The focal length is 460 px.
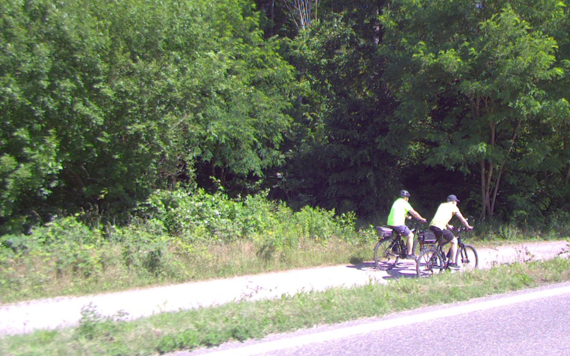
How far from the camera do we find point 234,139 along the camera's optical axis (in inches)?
735

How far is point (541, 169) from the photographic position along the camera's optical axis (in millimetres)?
19638

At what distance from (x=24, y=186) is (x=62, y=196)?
2.08 meters

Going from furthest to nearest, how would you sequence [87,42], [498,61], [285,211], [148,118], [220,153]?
[220,153] > [285,211] > [498,61] > [148,118] > [87,42]

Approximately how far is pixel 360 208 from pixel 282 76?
6.41 m

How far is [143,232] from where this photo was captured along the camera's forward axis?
39.3 feet

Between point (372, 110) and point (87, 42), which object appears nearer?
point (87, 42)

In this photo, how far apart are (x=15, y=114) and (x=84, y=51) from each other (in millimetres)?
1909

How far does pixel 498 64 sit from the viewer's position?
12.9 meters

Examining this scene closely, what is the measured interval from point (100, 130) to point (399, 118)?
993 centimetres

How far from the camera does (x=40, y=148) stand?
30.0ft

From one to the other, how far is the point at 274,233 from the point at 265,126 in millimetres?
7086

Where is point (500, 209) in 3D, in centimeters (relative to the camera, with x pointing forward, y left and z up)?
(1707, -818, -114)

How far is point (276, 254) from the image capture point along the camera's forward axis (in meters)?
11.0

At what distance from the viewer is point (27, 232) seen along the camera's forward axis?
11.1 metres

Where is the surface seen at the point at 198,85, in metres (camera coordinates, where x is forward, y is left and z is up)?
(11.58, 2.10, 2.20)

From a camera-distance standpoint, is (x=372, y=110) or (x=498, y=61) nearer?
(x=498, y=61)

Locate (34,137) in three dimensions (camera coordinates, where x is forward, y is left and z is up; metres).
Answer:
(10.09, 5.20, 0.83)

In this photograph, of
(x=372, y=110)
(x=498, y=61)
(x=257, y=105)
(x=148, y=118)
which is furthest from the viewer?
(x=257, y=105)

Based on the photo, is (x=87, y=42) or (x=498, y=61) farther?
(x=498, y=61)

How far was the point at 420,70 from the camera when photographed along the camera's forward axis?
14.2 m

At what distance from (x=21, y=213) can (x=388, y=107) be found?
12.7 metres

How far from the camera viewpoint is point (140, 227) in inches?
466
